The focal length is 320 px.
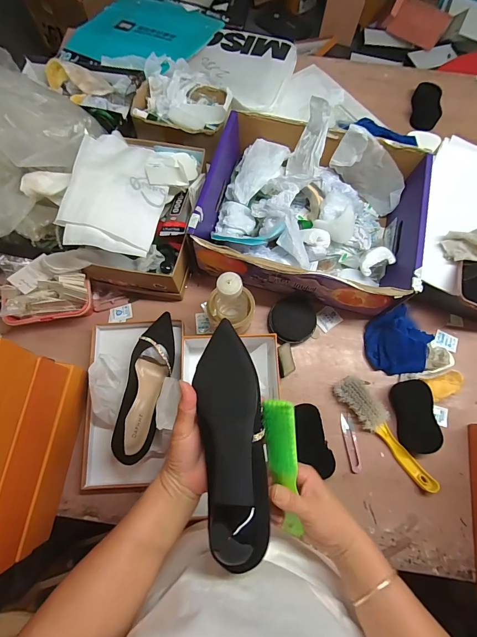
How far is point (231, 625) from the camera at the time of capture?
0.252m

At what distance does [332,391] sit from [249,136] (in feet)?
1.830

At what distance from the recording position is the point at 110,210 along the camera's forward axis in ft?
1.785

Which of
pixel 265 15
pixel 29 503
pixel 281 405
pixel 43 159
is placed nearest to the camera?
pixel 281 405

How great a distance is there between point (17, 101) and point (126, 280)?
1.160ft

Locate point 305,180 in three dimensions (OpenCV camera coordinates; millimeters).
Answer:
(137, -283, 666)

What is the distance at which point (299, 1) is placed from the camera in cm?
186.8

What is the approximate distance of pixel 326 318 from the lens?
2.204 ft

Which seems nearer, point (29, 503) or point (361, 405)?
point (29, 503)

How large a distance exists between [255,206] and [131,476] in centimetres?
56.7

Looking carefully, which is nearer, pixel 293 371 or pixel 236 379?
pixel 236 379

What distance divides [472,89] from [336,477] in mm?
1069

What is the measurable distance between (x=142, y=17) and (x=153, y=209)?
0.708 m

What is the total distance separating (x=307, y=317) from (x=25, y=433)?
1.615ft

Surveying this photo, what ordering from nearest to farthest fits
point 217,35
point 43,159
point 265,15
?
point 43,159, point 217,35, point 265,15

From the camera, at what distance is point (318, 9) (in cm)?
189.2

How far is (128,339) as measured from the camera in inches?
25.92

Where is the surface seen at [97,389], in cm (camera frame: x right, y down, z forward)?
(-23.9, 12.0, 55.0)

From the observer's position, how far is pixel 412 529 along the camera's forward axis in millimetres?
560

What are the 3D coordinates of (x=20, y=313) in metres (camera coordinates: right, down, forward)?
(-0.400, -0.010, 0.593)

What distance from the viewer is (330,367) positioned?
0.646m

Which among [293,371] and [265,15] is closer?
[293,371]

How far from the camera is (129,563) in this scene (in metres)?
0.320
